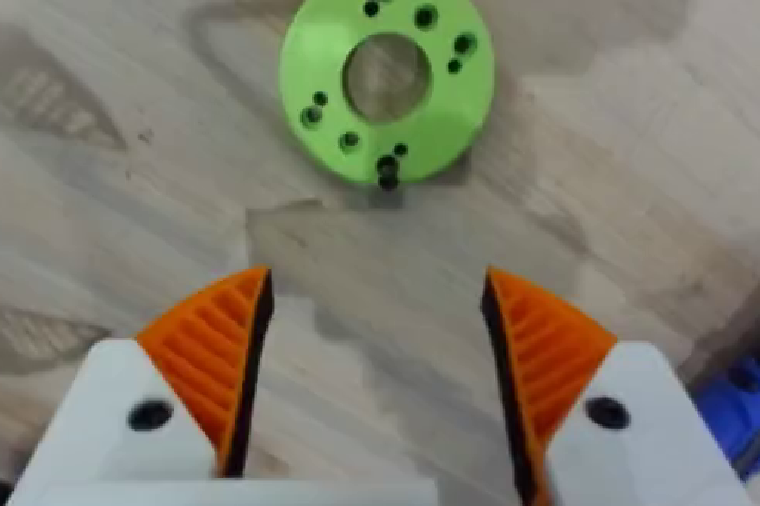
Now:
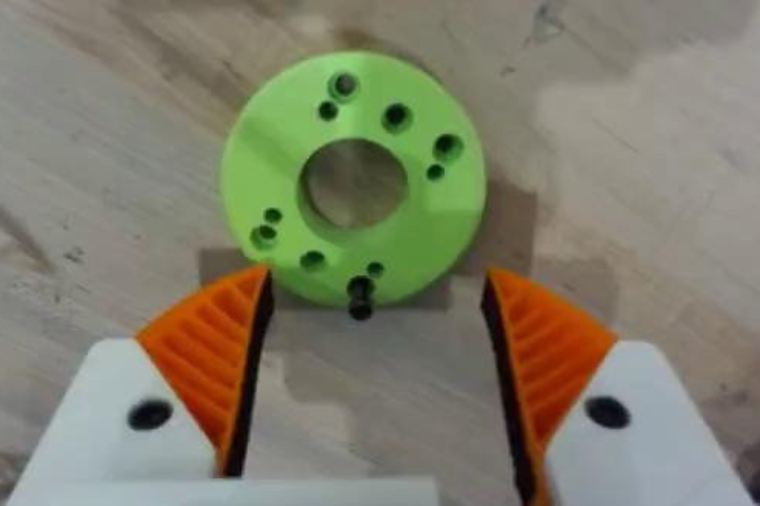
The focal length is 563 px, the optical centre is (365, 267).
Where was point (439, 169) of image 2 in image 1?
[457, 64]
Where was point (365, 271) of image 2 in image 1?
[392, 151]
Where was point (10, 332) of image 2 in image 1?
[83, 205]
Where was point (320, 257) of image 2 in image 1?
[356, 139]
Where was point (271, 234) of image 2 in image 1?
[317, 116]
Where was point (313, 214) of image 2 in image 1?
[352, 98]
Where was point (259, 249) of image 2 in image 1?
[306, 129]
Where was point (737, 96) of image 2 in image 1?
[698, 19]
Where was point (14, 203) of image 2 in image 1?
[100, 87]
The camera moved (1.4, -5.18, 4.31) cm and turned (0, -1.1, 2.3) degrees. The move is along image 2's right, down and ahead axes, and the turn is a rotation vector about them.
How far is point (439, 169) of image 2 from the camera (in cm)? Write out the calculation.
Same point in image 1: (457, 64)
Lens distortion: small
With the camera's turn undone = (457, 64) rotated by (0, 1.1, -2.3) degrees = (460, 60)
Disparity in y = 60 - 169 = -109 px
Pixels from centre = 60 - 267 = -207 px
Depth = (focal length × move down - pixels from centre × move ahead) / disparity = (563 × (-5.18) - (-207) × 4.31) / (-109) = (-2916.34 - (-892.17)) / (-109) = -2024.17 / (-109) = 18.6 cm
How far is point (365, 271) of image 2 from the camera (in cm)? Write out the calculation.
Same point in image 1: (392, 151)
Lens distortion: small
With the camera's turn undone = (392, 151) rotated by (0, 1.1, -2.3) degrees = (398, 150)
Disparity in y = 150 - 271 = -121 px
Pixels from centre = 150 - 267 = -117 px
Depth = (focal length × move down - pixels from centre × move ahead) / disparity = (563 × (-5.18) - (-117) × 4.31) / (-121) = (-2916.34 - (-504.27)) / (-121) = -2412.07 / (-121) = 19.9 cm
